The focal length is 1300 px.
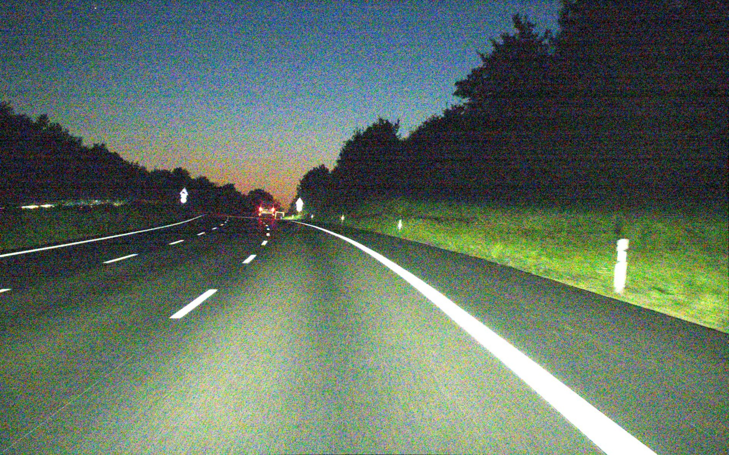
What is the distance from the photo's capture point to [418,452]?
803cm

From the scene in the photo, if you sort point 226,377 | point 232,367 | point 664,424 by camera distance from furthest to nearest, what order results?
point 232,367 > point 226,377 > point 664,424

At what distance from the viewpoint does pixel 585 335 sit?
51.3ft

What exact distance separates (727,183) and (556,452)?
74.2 feet

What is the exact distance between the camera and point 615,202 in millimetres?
40685

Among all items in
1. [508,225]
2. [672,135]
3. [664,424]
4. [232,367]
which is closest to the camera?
[664,424]

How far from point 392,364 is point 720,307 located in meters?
6.81

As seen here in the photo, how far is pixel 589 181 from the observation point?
41655mm

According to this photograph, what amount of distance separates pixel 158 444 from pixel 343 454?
1.24 m

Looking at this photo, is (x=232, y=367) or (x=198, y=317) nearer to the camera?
(x=232, y=367)

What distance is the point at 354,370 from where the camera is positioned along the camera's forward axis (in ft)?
39.9

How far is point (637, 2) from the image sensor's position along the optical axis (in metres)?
50.8

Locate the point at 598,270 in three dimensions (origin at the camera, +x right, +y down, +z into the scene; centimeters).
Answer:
(511, 103, 2812)

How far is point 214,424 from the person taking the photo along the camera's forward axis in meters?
9.09

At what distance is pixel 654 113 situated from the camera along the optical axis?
3482 cm

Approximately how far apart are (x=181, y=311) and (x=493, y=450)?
10959 mm

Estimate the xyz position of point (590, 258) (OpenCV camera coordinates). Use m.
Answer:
(5.15, 0.78, 29.29)

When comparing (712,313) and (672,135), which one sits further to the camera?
(672,135)

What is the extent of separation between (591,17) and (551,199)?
416 inches

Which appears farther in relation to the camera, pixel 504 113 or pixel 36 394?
pixel 504 113

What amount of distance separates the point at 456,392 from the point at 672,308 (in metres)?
9.76

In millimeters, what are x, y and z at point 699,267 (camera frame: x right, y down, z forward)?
(6301, 823, 24266)

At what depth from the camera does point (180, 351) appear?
45.4ft
